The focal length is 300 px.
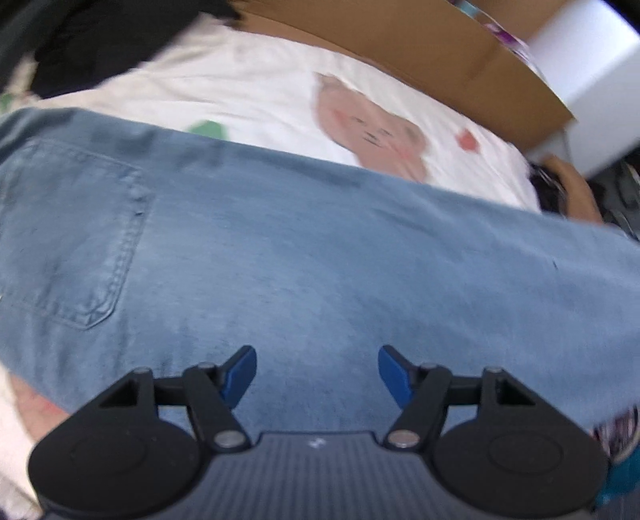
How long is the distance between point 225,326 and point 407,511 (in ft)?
0.65

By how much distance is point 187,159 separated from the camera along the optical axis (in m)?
0.24

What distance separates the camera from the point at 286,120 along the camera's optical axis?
33.3cm

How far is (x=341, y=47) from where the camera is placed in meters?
0.50

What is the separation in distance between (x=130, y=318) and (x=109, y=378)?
0.05 m

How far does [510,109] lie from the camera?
442 millimetres

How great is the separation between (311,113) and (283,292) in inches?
10.10

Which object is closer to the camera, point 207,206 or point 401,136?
point 207,206

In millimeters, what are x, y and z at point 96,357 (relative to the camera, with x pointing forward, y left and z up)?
(170, 167, -60)

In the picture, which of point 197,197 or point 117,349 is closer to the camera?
point 117,349

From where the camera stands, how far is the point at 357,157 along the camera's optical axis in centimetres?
35.0

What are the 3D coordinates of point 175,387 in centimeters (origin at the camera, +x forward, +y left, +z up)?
(8.6, 4.8, -3.7)

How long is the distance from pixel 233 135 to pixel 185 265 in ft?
0.56

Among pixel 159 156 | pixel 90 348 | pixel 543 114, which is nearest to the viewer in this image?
pixel 90 348

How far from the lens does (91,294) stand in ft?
0.59

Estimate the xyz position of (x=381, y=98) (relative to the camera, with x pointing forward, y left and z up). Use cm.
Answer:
(43.1, -10.9, 30.6)

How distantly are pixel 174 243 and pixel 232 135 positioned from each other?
0.504 feet

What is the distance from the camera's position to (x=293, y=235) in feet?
0.84

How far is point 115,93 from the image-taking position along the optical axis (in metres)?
0.25

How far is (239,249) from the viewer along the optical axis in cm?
24.0

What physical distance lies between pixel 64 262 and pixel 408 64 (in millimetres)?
662

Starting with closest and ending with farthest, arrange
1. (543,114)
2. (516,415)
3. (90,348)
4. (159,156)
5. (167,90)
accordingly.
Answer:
(516,415) → (90,348) → (159,156) → (167,90) → (543,114)
